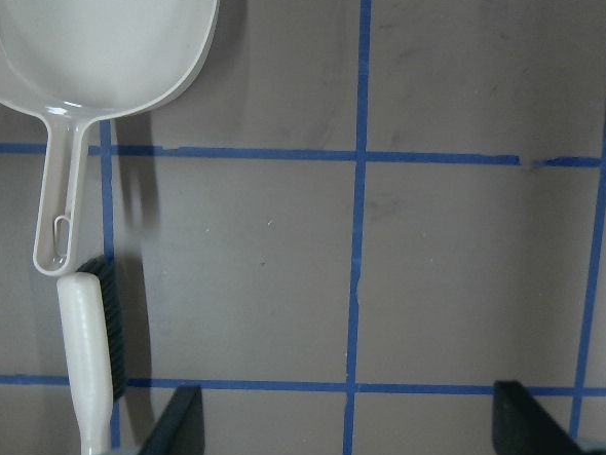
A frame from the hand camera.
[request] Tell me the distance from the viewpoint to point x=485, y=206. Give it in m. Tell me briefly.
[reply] Roughly 0.460 m from the viewpoint.
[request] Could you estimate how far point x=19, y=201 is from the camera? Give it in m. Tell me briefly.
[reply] 0.469 m or so.
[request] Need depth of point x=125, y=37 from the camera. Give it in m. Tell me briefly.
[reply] Roughly 0.440 m from the viewpoint.
